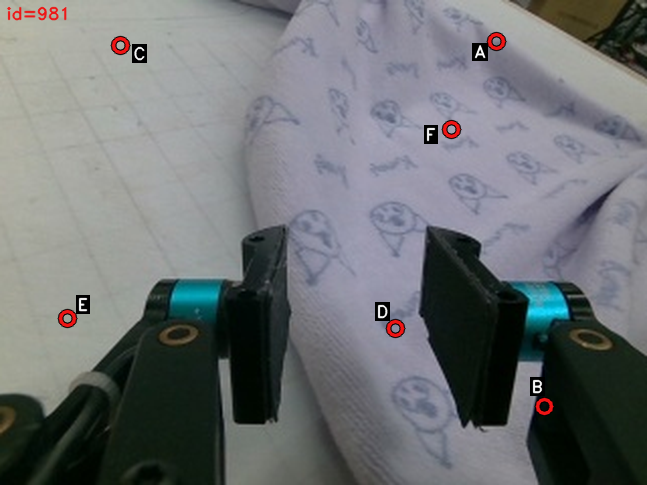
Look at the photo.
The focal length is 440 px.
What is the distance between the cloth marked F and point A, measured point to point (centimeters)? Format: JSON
{"result_cm": 9.6}

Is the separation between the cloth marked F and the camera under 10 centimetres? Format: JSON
{"result": false}

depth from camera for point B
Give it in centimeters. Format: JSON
{"result_cm": 7.0}

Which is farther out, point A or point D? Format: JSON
{"result": "point A"}

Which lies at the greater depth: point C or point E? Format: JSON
{"result": "point C"}

